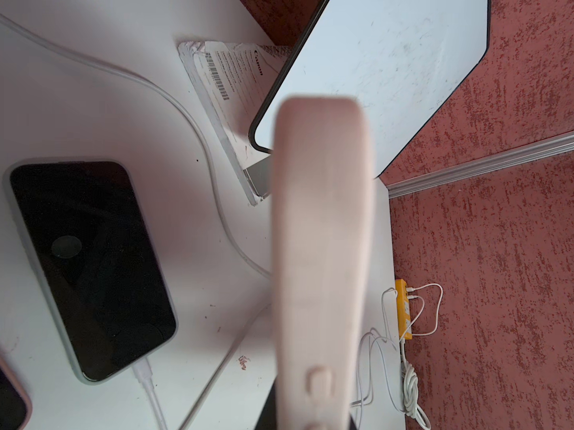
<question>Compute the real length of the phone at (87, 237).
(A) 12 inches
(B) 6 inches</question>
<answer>(B)</answer>
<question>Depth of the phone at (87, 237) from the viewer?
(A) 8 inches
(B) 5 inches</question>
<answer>(A)</answer>
